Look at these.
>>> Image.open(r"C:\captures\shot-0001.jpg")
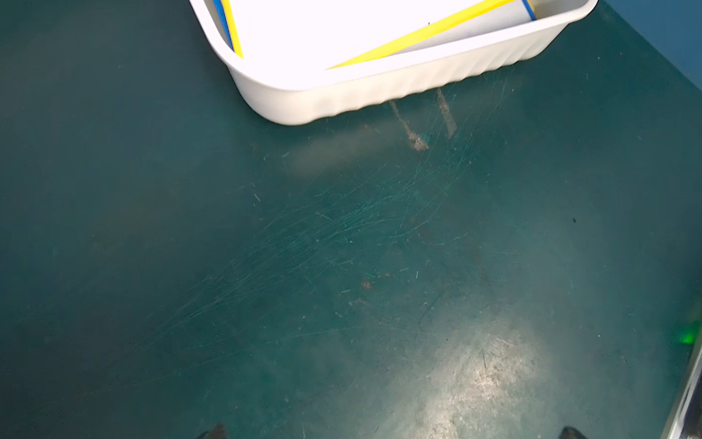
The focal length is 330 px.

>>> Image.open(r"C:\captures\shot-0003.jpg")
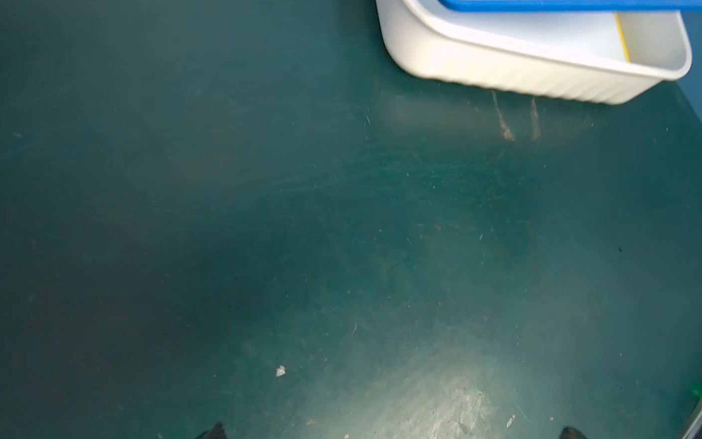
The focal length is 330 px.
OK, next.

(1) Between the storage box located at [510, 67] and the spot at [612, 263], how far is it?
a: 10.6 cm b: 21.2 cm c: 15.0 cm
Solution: b
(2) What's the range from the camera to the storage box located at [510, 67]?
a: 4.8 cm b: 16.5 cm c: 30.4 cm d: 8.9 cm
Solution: c
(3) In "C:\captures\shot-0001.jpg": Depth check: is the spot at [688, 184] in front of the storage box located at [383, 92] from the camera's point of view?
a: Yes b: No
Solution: b
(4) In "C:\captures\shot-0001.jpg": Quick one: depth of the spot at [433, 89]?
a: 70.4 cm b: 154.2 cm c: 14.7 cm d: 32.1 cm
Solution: d
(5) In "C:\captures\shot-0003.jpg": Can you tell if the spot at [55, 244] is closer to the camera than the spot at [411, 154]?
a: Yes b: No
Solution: a
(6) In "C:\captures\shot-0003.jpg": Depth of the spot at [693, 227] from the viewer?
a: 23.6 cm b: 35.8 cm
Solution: b
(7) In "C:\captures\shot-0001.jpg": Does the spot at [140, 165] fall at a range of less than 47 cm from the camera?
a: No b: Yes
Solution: b
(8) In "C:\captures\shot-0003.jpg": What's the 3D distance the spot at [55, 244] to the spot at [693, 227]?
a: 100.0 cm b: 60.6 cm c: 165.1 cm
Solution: b
